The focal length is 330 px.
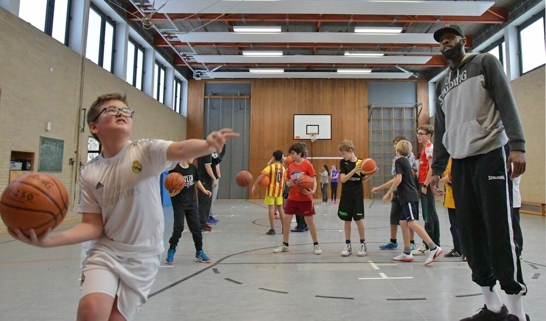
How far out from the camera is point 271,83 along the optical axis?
17453mm

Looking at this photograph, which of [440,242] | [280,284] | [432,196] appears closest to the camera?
[280,284]

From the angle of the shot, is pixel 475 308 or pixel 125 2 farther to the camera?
pixel 125 2

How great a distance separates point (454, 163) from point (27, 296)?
3542 millimetres

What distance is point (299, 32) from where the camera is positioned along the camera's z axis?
1168 centimetres

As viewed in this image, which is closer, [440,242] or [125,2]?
[440,242]

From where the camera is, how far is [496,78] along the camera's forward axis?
6.64ft

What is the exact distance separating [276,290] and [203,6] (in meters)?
9.18

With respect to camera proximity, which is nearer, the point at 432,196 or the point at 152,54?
the point at 432,196

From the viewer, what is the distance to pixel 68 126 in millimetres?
8367

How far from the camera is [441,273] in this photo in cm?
353

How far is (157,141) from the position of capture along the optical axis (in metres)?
1.58

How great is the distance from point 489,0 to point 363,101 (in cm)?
736

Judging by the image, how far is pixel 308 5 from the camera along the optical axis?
32.3ft

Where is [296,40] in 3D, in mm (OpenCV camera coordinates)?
(853, -4415, 12109)

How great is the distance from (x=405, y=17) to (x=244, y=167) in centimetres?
991

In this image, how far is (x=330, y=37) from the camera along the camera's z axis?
1191 cm

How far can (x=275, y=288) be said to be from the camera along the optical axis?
3.07 meters

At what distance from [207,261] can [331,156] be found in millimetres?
13497

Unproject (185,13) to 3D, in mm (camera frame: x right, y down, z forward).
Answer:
(-2928, -4908, 11008)

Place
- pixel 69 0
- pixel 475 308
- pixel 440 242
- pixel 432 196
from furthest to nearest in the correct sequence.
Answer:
1. pixel 69 0
2. pixel 440 242
3. pixel 432 196
4. pixel 475 308

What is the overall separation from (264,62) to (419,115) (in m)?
8.74

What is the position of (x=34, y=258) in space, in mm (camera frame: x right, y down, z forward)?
(-3096, 1267, 4270)
